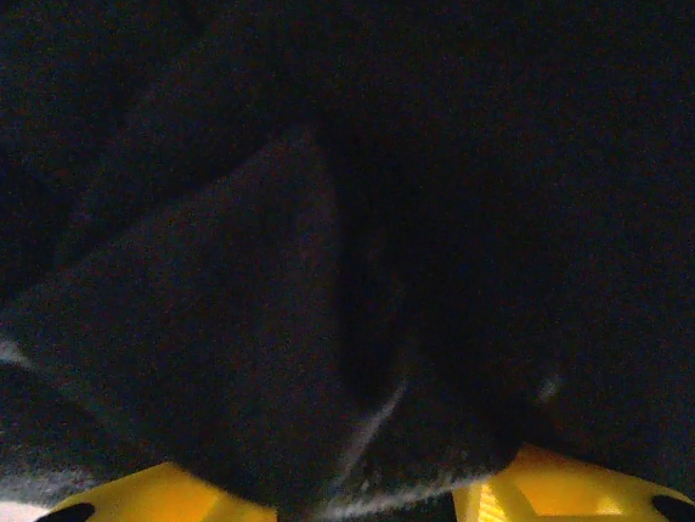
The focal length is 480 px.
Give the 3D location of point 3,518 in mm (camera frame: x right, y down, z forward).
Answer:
(-99, 74, 137)

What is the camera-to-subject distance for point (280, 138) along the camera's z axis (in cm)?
7.0

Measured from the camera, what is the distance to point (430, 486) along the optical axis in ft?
0.235

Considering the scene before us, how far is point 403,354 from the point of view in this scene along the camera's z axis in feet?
0.241

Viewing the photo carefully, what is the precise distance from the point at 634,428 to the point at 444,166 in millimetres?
60

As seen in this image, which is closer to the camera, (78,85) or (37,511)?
(78,85)

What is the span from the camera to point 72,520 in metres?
0.061

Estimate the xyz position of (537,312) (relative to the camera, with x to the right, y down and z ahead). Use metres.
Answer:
(0.031, 0.008, 0.076)

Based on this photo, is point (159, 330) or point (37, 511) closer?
point (159, 330)

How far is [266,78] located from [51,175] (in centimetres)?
4.0

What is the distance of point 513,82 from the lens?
2.50 inches

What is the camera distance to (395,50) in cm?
6.5

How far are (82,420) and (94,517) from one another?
1.24 inches

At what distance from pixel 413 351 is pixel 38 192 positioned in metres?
0.066

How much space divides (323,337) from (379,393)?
0.012 meters

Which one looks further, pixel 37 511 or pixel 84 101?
pixel 37 511

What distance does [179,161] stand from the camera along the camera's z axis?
7.3 cm

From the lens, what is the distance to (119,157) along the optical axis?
0.243 feet

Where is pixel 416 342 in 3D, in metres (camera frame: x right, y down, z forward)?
(0.011, 0.013, 0.075)

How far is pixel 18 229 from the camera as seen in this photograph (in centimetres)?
8.1

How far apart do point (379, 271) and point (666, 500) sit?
4.9 cm
